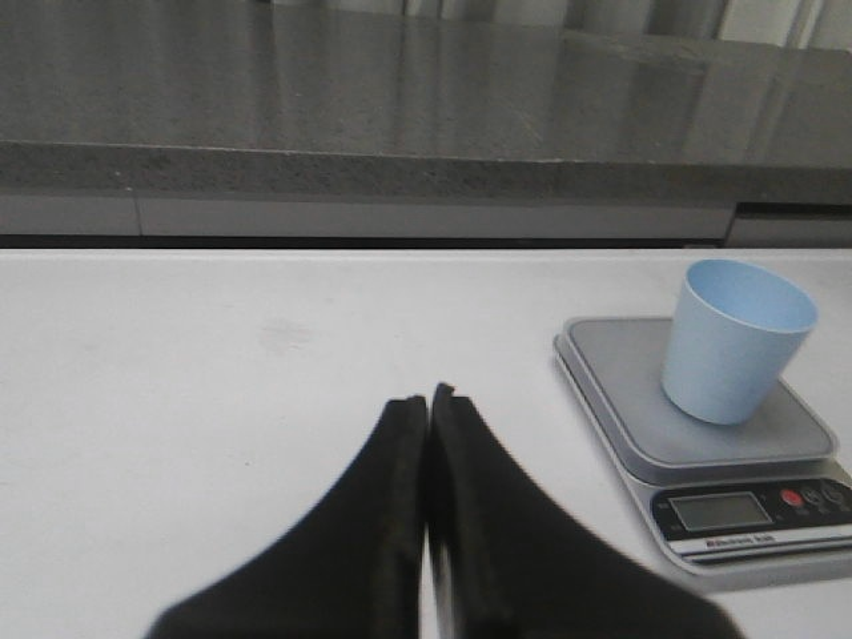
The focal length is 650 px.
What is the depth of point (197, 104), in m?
0.626
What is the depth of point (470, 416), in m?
0.113
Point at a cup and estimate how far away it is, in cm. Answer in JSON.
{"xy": [723, 320], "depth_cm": 36.8}
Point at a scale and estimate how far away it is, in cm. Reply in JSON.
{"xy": [747, 502], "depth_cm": 38.4}
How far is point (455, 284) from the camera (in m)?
0.589
